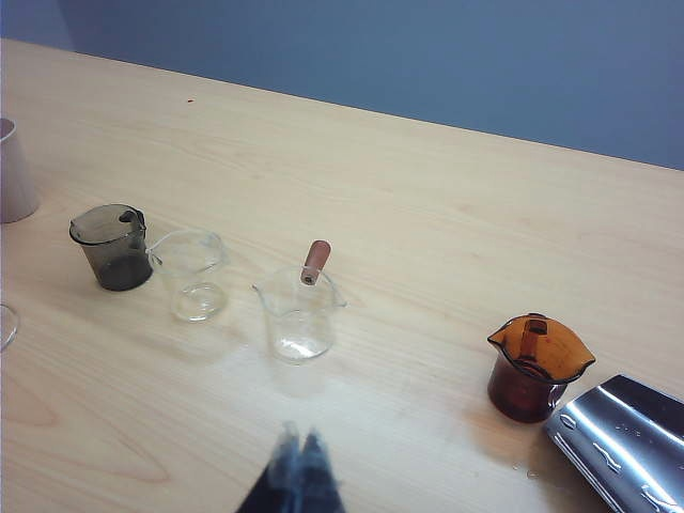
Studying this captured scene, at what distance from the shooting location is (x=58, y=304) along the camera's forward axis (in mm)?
445

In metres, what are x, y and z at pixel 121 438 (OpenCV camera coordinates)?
(-0.163, 0.132, 0.351)

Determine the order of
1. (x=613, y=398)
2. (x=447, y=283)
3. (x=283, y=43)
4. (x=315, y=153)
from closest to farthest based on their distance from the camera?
(x=613, y=398)
(x=447, y=283)
(x=315, y=153)
(x=283, y=43)

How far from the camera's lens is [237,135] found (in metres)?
0.683

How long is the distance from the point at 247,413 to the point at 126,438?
3.37 inches

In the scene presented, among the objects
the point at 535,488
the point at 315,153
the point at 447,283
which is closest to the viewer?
the point at 535,488

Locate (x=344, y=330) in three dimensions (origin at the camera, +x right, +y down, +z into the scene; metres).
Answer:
(-0.003, 0.067, 0.428)

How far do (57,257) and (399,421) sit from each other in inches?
14.77

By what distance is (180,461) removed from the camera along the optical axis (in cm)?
34.0

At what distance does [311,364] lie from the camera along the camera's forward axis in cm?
40.1

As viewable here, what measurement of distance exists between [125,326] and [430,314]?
0.270 metres

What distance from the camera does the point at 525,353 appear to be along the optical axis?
373 millimetres

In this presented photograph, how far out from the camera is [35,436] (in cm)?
35.0

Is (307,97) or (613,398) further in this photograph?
(307,97)

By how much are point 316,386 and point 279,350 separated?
0.049 m

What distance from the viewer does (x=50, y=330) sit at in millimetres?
423

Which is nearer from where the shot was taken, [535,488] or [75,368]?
[535,488]

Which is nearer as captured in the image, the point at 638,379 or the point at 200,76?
the point at 638,379

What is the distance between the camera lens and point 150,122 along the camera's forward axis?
70.5cm

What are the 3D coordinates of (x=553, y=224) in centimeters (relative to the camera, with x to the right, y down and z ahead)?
(22.9, -3.3, 54.5)

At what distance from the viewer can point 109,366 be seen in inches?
15.61

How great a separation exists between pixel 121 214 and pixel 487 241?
37.4 centimetres

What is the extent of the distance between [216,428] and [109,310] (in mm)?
164
